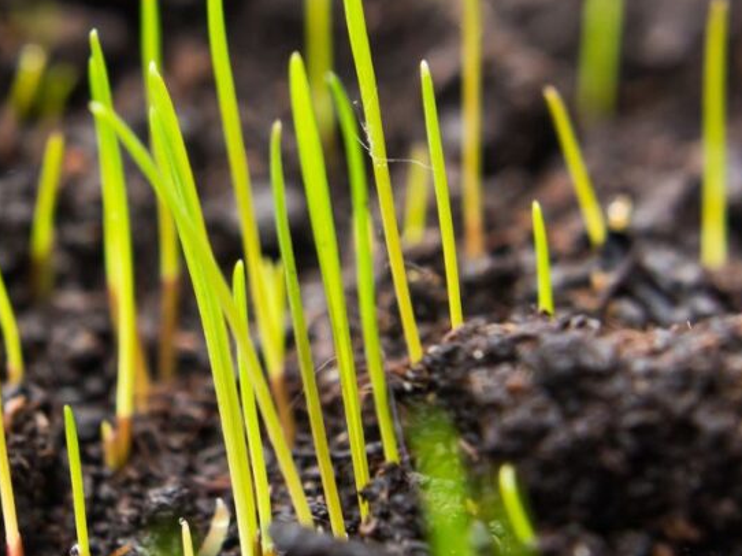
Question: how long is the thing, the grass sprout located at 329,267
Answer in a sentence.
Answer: Measured end to end, the grass sprout located at 329,267 is approximately 1.5 inches.

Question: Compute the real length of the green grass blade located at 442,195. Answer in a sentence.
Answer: The object referred to as the green grass blade located at 442,195 is roughly 0.8 inches long.

